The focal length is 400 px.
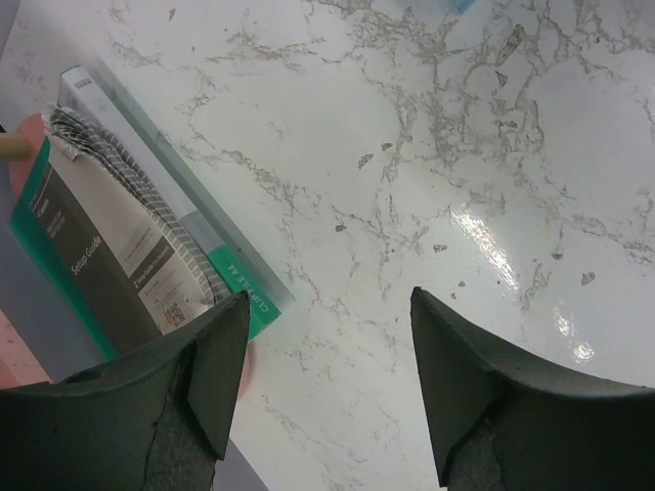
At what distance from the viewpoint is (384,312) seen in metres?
0.352

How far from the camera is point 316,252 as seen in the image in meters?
0.365

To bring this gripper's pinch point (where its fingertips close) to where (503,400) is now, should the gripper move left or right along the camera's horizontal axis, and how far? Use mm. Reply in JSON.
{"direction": "right", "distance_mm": 31}

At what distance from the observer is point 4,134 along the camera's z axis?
1.428 feet

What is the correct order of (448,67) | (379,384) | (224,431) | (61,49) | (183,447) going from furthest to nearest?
(61,49) > (379,384) > (448,67) > (224,431) > (183,447)

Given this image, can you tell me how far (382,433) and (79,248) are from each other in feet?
1.221

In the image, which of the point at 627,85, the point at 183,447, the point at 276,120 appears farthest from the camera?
the point at 276,120

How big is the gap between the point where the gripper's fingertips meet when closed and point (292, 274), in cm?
23.6

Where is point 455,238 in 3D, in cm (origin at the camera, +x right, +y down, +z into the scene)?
(9.5, -0.6, 31.1)

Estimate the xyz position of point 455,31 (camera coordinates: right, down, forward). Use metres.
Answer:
(0.084, -0.149, 0.274)

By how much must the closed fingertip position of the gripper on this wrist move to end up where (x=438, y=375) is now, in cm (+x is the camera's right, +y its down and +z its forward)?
(3.1, 1.7, -3.9)

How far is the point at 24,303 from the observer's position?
0.465m

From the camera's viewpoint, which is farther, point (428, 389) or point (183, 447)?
point (428, 389)

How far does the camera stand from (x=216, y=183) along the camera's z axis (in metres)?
0.392

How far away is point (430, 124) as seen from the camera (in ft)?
0.974

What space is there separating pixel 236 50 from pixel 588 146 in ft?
0.936

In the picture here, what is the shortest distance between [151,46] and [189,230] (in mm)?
184

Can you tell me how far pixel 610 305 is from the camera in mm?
278

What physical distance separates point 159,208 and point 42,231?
21.6cm

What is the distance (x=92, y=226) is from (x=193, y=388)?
0.390 metres

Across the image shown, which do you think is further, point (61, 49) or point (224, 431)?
point (61, 49)

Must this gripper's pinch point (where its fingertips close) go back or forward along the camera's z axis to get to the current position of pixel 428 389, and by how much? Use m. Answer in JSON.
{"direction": "back", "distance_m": 0.027}

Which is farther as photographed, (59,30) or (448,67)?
(59,30)

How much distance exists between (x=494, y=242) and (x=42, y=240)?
0.492 m

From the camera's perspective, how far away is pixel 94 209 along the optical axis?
0.399 m

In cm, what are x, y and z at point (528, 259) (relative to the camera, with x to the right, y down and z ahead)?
(14.3, 0.9, 29.2)

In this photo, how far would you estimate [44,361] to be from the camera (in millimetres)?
444
